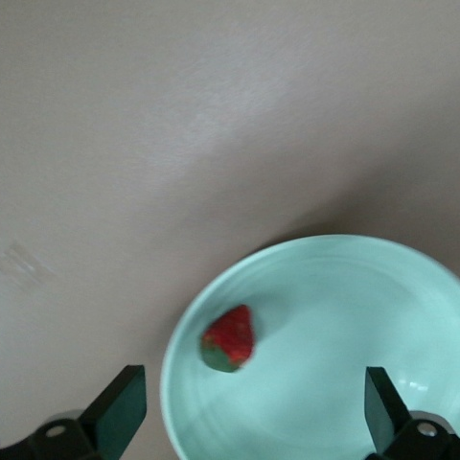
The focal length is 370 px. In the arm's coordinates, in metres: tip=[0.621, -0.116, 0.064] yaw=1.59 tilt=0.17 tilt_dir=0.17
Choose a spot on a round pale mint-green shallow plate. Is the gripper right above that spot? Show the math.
Round pale mint-green shallow plate: at (341, 304)
Where the gripper would land: (260, 310)
Error right in the image ≈ 0.050 m
Error up in the image ≈ 0.002 m
Image right, in the arm's axes = (cos(yaw), sin(yaw)) = (cos(1.59), sin(1.59)) = (-0.019, 1.000)
Image up, in the arm's axes = (-sin(yaw), cos(yaw)) = (-1.000, -0.019)
Move = error right × image right + error up × image up = 0.050 × (-0.019, 1.000) + 0.002 × (-1.000, -0.019) = (-0.003, 0.050) m
Target = tip + move = (0.621, -0.116) + (-0.003, 0.050) = (0.618, -0.066) m
Length of the move = √((-0.003)² + 0.050²) = 0.050 m
Lined up (within 0.02 m)? 0.050 ≥ 0.02, so no
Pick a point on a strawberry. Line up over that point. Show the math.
Strawberry: at (226, 342)
Where the gripper would land: (260, 310)
Error right in the image ≈ -0.018 m
Error up in the image ≈ -0.007 m
Image right, in the arm's axes = (cos(yaw), sin(yaw)) = (cos(1.59), sin(1.59)) = (-0.019, 1.000)
Image up, in the arm's axes = (-sin(yaw), cos(yaw)) = (-1.000, -0.019)
Move = error right × image right + error up × image up = -0.018 × (-0.019, 1.000) + (-0.007) × (-1.000, -0.019) = (0.007, -0.018) m
Target = tip + move = (0.621, -0.116) + (0.007, -0.018) = (0.628, -0.134) m
Length of the move = √(0.007² + (-0.018)²) = 0.019 m
Already lined up (within 0.02 m)? 0.019 < 0.02, so yes
